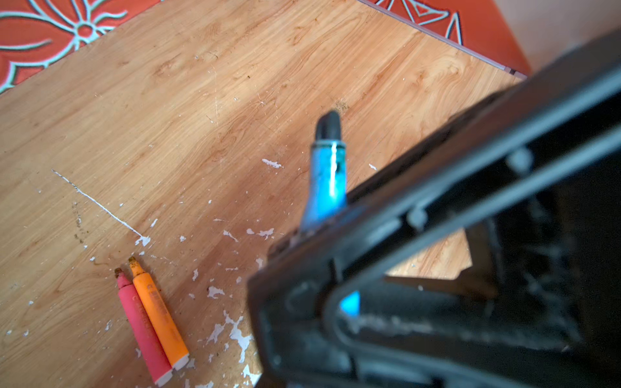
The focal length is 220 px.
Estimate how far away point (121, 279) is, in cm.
23.5
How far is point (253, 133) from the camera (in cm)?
32.0
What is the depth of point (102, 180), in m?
0.290
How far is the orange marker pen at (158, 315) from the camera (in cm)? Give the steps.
Physical span ≈ 12.2 cm
Edge pixels: (130, 258), (183, 366)
Apparent span = √((183 − 130)² + (366 − 258)²) = 120 px
Depth = focal length × physical span ÷ apparent span = 220 × 12.2 ÷ 120 = 22.4 cm
